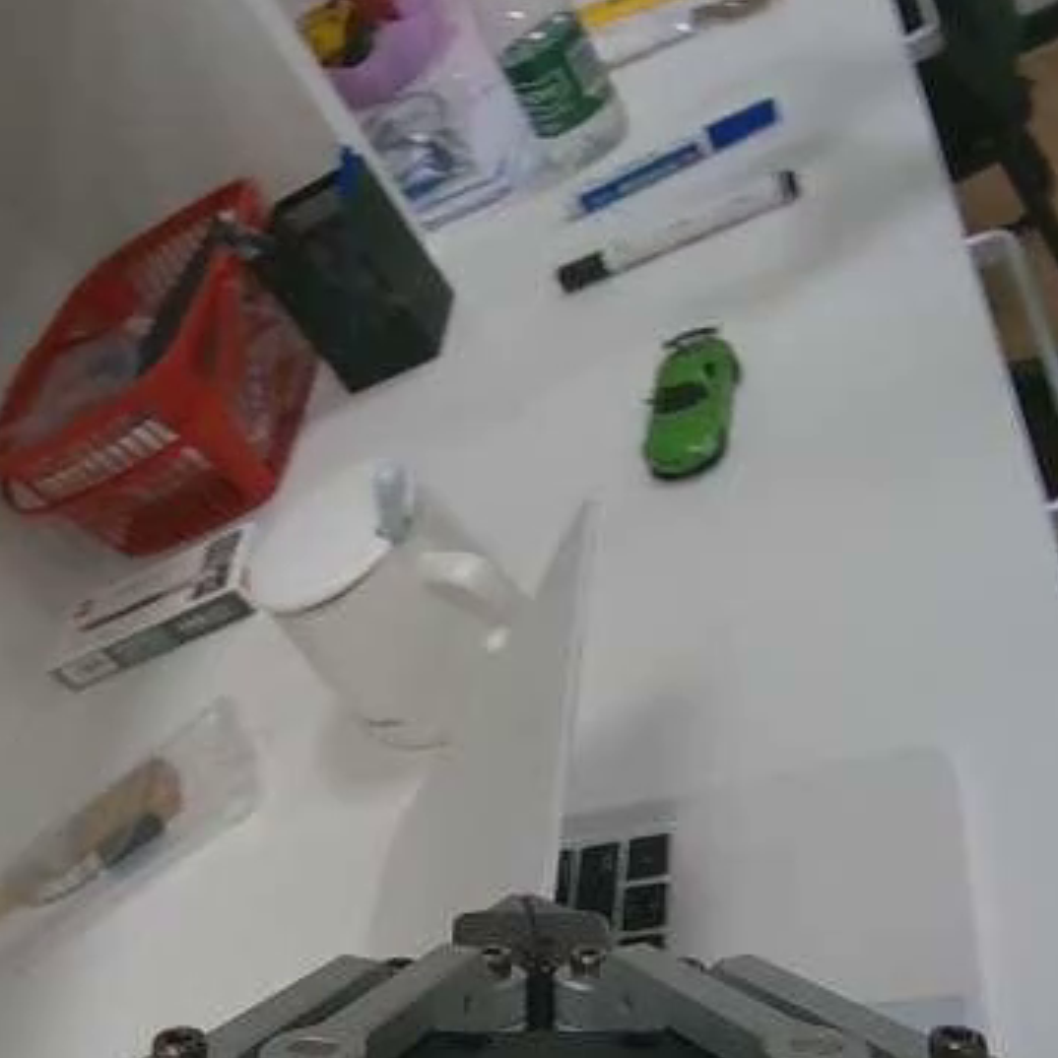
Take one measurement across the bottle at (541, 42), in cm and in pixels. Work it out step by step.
Actual size ≈ 5.5 cm
Edges: (500, 64), (579, 24)
Size in the image = sqrt((579 - 500)^2 + (64 - 24)^2) = 89 px
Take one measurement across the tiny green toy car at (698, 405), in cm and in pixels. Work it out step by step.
Actual size ≈ 3.5 cm
Edges: (655, 397), (730, 411)
Size in the image = sqrt((730 - 655)^2 + (411 - 397)^2) = 76 px
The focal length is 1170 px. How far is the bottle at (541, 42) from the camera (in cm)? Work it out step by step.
Depth = focal length * actual size / size in the image = 1170 * 5.5 / 89 = 72.3 cm
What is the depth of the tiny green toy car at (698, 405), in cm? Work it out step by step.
Depth = focal length * actual size / size in the image = 1170 * 3.5 / 76 = 53.9 cm
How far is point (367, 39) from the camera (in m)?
1.14
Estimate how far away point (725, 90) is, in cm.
76.0
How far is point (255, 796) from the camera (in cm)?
55.5
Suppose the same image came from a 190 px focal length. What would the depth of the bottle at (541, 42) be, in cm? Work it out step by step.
Depth = focal length * actual size / size in the image = 190 * 5.5 / 89 = 11.7 cm
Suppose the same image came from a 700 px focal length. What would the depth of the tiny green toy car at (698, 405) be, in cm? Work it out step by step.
Depth = focal length * actual size / size in the image = 700 * 3.5 / 76 = 32.2 cm
